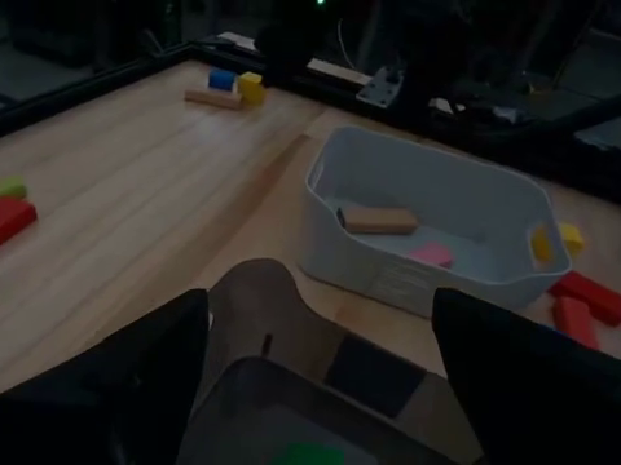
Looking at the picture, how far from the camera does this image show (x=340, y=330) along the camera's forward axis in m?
0.243

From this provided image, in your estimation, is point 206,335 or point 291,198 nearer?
point 206,335

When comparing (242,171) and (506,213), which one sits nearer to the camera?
(506,213)

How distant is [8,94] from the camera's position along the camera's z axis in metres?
2.149

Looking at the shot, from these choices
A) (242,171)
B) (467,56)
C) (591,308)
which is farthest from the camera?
(467,56)

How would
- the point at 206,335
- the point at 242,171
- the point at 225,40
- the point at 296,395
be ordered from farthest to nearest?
the point at 225,40
the point at 242,171
the point at 296,395
the point at 206,335

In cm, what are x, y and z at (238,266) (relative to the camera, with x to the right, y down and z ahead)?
(-4.0, 1.9, 23.0)

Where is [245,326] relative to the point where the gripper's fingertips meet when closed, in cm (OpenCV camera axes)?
(-4.5, 3.9, 15.1)

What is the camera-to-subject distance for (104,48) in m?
2.380

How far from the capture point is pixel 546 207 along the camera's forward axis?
1.172 ft

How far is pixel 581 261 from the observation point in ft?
1.492

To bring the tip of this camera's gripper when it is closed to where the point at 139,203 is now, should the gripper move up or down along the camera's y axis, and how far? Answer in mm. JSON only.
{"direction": "up", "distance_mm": 47}

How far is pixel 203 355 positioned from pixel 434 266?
229 mm

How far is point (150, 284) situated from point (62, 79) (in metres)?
2.668

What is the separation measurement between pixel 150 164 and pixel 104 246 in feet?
0.421

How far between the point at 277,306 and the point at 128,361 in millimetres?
190

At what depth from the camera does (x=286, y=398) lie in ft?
0.866

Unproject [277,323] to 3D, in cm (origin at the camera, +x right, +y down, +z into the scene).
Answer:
(-2.1, 5.7, 26.3)

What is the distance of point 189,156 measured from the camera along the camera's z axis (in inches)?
17.84

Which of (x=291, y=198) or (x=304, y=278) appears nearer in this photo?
(x=304, y=278)

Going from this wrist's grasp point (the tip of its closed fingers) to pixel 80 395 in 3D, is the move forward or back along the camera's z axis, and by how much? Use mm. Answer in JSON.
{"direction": "back", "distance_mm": 56}

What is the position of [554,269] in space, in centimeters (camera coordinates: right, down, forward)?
(17.5, 2.7, 31.1)

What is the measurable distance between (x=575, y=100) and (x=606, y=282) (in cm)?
345.6

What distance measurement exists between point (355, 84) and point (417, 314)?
1.468 feet

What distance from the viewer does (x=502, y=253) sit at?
0.401 meters

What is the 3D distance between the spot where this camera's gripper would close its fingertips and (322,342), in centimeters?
15.2

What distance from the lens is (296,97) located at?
2.090 feet
